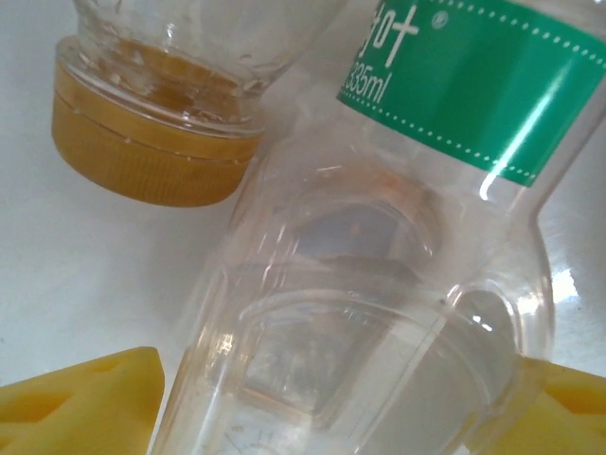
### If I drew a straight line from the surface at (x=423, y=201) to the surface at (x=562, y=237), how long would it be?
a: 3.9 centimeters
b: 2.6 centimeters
a

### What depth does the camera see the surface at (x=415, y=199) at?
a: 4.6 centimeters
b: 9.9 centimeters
b

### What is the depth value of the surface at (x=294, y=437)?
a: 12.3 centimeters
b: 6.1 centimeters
a

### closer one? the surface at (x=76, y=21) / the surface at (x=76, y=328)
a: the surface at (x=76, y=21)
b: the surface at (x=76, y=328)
a

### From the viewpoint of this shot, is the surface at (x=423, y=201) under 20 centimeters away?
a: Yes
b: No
a

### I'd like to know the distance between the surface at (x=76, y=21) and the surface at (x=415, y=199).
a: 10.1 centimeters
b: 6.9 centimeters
a

